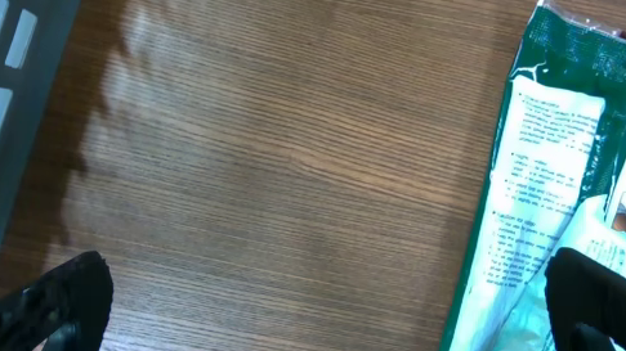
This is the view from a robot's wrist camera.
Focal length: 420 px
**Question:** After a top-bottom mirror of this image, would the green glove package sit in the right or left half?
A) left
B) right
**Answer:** B)

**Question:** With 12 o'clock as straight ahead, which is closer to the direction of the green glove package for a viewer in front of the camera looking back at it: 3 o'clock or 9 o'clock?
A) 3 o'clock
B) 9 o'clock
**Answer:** B)

